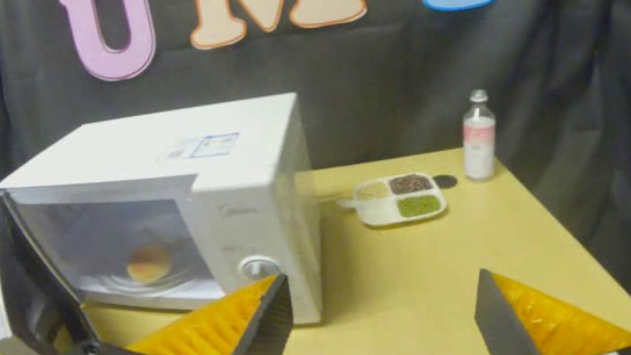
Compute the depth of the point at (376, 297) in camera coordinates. 18.8 in
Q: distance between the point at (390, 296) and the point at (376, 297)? 0.7 in
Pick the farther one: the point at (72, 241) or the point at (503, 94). the point at (503, 94)
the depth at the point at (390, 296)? 18.6 in
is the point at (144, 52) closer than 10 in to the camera no
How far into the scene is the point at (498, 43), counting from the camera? 26.5 in
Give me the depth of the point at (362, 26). 26.9 in
